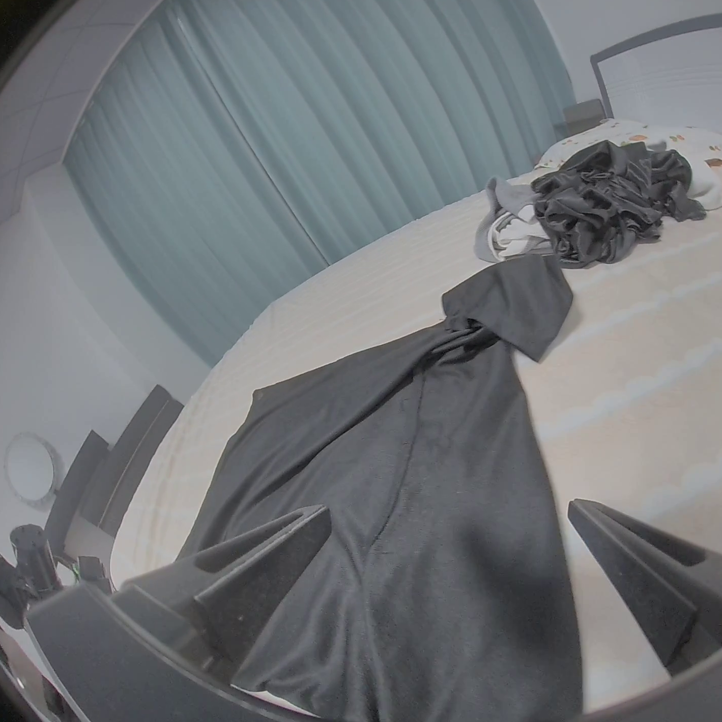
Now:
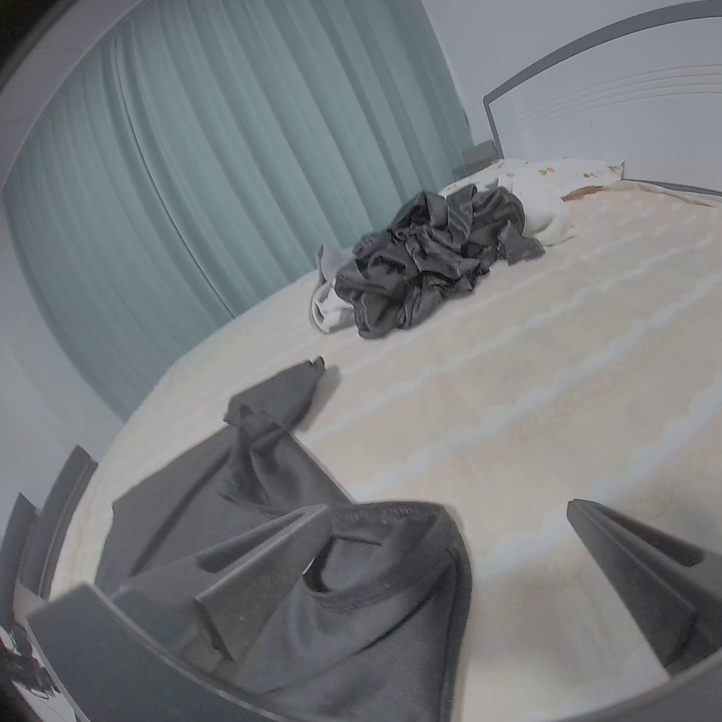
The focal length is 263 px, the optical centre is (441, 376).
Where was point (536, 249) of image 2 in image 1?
[699, 211]
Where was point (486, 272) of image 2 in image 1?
[661, 225]
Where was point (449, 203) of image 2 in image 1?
[627, 155]
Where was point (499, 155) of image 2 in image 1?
[608, 115]
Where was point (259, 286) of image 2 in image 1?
[356, 236]
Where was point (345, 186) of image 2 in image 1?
[447, 137]
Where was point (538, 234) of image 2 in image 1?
[698, 198]
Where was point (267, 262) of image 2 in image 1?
[364, 211]
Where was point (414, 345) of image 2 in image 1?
[629, 275]
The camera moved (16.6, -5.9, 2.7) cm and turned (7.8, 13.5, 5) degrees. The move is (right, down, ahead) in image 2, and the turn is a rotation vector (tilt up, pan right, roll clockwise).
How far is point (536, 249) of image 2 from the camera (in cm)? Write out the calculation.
Match in image 1: (699, 211)
Lens distortion: too large to triangulate
Estimated depth ≈ 34.9 cm
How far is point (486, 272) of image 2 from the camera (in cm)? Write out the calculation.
Match in image 1: (661, 225)
Lens distortion: too large to triangulate
Estimated depth ≈ 35.7 cm
